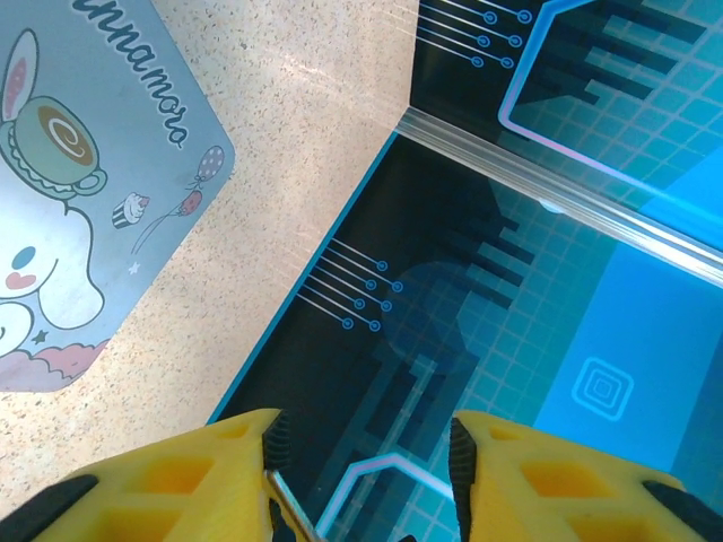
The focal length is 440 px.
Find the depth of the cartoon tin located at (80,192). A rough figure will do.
14 cm.
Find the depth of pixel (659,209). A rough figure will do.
67 cm.
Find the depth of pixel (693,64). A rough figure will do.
46 cm.
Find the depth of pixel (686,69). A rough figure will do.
47 cm.
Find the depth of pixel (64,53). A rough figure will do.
11 cm.
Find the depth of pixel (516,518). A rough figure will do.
5 cm.
